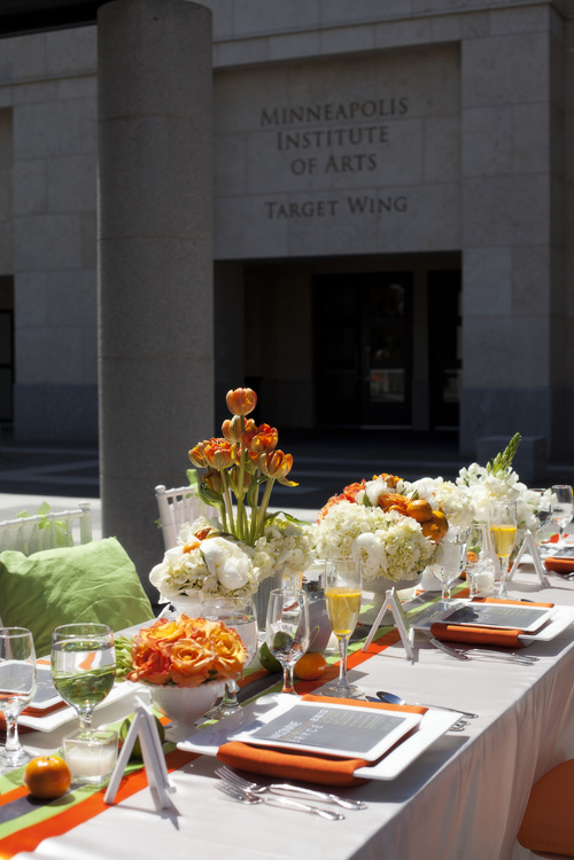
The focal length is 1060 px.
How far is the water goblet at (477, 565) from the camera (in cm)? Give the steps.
Edge pixels: (476, 523), (471, 598)
Physical size: about 22.2 cm
Apparent size = sqrt((476 - 471)^2 + (598 - 523)^2) = 75 px
Depth = focal length * physical size / apparent size = 1060 * 22.2 / 75 = 313.8 cm
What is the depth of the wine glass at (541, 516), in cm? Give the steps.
Edge pixels: (538, 489), (539, 545)
Physical size: about 19.3 cm
Apparent size = sqrt((539 - 538)^2 + (545 - 489)^2) = 56 px
Depth = focal length * physical size / apparent size = 1060 * 19.3 / 56 = 365.3 cm
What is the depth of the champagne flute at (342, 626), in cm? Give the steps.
Edge pixels: (342, 558), (342, 698)
Physical size: about 29.9 cm
Apparent size = 698 - 558 = 140 px
Depth = focal length * physical size / apparent size = 1060 * 29.9 / 140 = 226.4 cm
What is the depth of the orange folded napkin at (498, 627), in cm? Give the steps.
Edge pixels: (433, 623), (538, 631)
Physical size: about 26.5 cm
Apparent size = sqrt((538 - 433)^2 + (631 - 623)^2) = 105 px
Depth = focal length * physical size / apparent size = 1060 * 26.5 / 105 = 267.5 cm
